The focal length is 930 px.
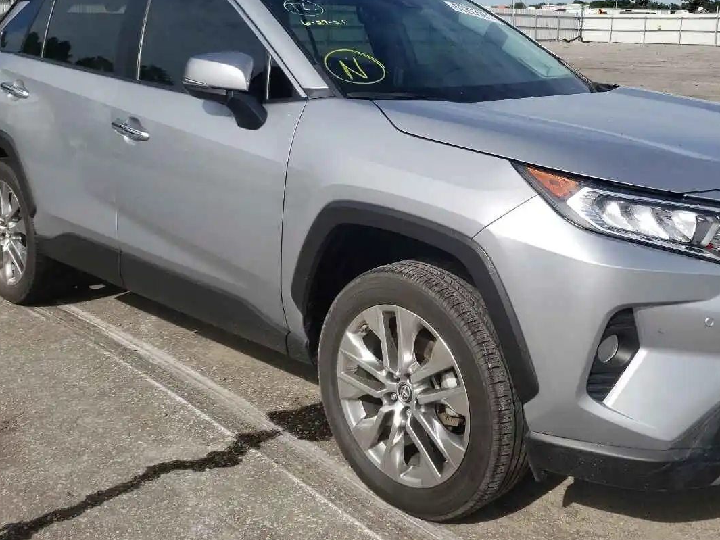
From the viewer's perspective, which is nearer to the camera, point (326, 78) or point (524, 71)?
point (326, 78)

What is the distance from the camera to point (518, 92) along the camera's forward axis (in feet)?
11.5

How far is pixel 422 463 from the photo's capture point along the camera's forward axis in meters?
2.92

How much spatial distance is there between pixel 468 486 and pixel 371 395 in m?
0.46

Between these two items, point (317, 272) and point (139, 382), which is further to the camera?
point (139, 382)

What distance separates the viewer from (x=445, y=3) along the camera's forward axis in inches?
165

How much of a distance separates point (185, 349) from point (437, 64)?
181 cm

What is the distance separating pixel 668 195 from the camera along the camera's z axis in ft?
8.02

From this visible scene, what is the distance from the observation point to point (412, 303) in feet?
9.09

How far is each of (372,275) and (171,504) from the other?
1.00 meters

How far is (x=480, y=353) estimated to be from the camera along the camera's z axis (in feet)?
8.58

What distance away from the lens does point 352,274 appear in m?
3.30

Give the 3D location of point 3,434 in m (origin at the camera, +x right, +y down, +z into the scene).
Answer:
(-1.34, 0.62, 3.63)

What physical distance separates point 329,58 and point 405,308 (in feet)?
3.56

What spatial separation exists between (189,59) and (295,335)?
3.61 ft

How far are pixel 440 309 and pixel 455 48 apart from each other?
5.01 ft

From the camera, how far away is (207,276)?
363 cm

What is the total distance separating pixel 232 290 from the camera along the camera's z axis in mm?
3547

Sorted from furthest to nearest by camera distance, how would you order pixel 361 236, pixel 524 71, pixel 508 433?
pixel 524 71, pixel 361 236, pixel 508 433

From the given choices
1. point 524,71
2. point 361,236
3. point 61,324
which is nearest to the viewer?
point 361,236

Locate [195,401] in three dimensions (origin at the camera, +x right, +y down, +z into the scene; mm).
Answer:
(-663, 533, 3855)

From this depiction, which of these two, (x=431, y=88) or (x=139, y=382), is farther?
(x=139, y=382)

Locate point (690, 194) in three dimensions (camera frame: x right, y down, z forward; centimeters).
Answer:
(89, -20, 244)
